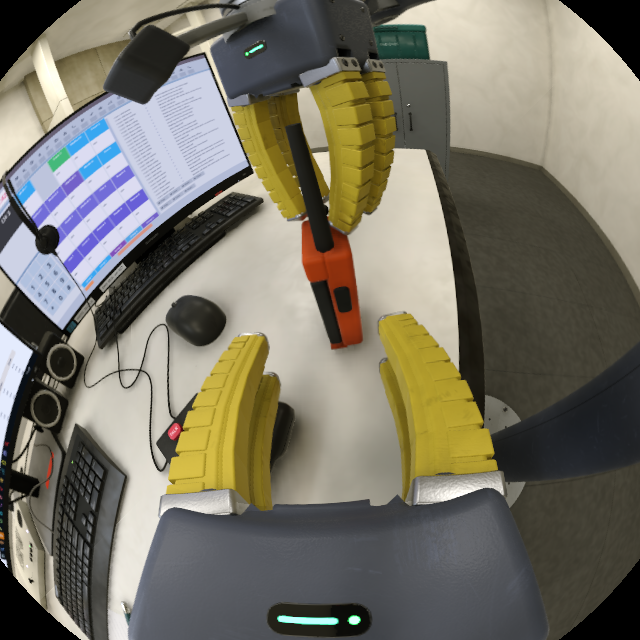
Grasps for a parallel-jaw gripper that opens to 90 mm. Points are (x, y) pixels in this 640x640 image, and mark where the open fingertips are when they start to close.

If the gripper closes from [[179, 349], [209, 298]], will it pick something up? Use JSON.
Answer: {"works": true}

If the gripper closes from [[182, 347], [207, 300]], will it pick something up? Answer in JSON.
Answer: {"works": true}

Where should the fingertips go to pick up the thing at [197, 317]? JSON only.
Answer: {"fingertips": [[178, 347], [215, 298]]}

